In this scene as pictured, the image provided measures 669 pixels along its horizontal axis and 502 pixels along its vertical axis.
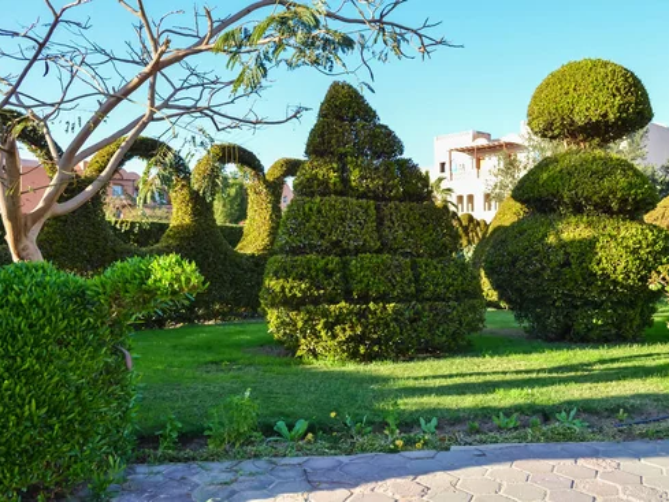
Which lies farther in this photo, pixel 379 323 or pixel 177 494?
pixel 379 323

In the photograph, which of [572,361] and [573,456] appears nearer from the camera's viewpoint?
[573,456]

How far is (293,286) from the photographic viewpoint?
8063 mm

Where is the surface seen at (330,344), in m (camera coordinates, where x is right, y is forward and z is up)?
(-0.05, 8.01, -1.22)

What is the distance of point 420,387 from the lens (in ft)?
20.6

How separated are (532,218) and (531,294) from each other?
137cm

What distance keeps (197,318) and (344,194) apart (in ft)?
18.7

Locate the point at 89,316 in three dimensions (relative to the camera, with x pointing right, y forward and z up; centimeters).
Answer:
(-137, 345, -37)

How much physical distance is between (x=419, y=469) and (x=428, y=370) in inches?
134

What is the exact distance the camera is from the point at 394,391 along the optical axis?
6100 mm

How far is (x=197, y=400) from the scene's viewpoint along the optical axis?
5767 mm

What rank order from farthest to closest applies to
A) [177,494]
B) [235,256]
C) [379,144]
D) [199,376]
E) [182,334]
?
1. [235,256]
2. [182,334]
3. [379,144]
4. [199,376]
5. [177,494]

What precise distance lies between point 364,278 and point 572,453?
4.21m

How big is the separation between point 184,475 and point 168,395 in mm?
2169

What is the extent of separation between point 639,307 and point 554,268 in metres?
1.47

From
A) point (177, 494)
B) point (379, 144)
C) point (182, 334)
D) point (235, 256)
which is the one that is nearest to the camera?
point (177, 494)

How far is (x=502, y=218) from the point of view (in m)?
15.7

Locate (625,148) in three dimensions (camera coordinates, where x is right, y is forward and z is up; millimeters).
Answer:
(14593, 30039, 5137)

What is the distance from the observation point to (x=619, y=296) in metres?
9.05

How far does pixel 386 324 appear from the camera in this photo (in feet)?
26.4

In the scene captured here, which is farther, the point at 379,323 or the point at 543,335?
the point at 543,335

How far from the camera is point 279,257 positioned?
27.5 feet

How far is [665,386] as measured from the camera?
6139 mm
